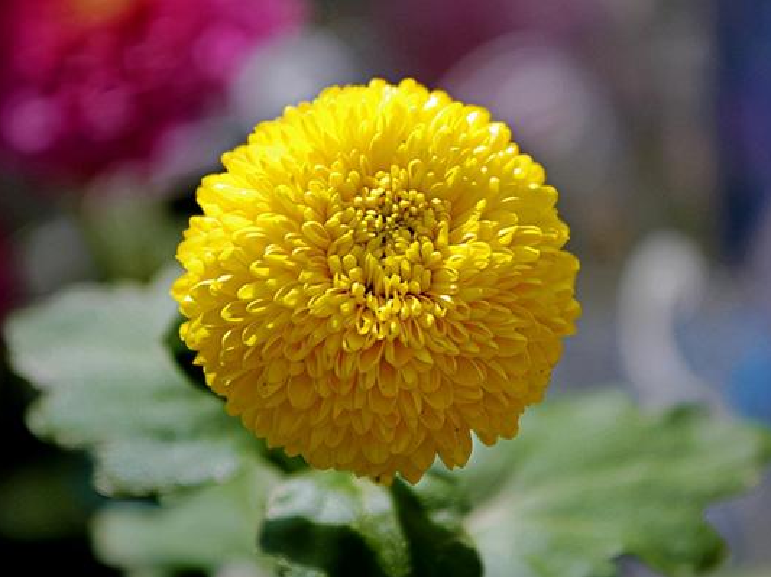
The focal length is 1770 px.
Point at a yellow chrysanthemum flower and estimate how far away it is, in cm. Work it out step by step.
Location: (378, 279)
Edges: (172, 294), (577, 265)
Apparent size = sqrt((577 - 172)^2 + (294 - 265)^2) = 406 px
Physical size: about 4.7 cm
Distance = focal length * physical size / apparent size = 1770 * 4.7 / 406 = 20.5 cm
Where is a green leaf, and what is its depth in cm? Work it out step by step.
Location: (123, 391)
Edges: (39, 304), (213, 480)
Apparent size = sqrt((213 - 39)^2 + (480 - 304)^2) = 247 px
Physical size: about 3.4 cm
Distance = focal length * physical size / apparent size = 1770 * 3.4 / 247 = 24.4 cm
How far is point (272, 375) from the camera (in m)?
0.202
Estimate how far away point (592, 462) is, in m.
0.255
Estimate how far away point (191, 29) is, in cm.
34.1
